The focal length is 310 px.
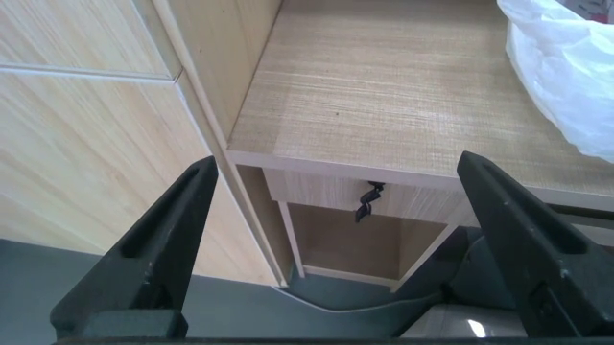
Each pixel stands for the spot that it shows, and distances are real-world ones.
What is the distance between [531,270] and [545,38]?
28.1cm

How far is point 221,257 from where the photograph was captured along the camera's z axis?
2.213ft

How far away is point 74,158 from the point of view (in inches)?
14.75

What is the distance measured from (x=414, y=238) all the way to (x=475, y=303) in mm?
375

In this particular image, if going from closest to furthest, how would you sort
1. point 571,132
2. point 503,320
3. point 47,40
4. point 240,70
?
point 47,40 → point 571,132 → point 240,70 → point 503,320

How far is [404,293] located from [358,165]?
0.703 meters

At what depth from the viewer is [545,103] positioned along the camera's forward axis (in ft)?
0.917

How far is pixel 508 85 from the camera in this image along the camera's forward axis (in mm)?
373

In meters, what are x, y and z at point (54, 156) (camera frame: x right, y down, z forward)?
(-0.306, -0.025, 0.378)

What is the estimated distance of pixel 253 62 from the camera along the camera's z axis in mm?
394

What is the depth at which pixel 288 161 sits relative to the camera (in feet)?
1.122

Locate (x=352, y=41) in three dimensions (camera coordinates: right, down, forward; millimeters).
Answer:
(64, -185, 424)

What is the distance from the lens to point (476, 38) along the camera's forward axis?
0.419 meters

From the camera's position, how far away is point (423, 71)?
391mm

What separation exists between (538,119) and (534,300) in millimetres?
345

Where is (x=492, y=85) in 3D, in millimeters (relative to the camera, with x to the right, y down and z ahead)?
(226, -111, 374)

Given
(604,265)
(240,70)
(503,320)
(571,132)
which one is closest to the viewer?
(604,265)

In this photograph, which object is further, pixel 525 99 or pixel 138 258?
pixel 525 99

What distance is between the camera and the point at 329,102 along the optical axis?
0.369 meters

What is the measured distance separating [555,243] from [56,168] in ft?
1.661

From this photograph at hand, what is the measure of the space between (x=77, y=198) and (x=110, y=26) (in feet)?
1.258
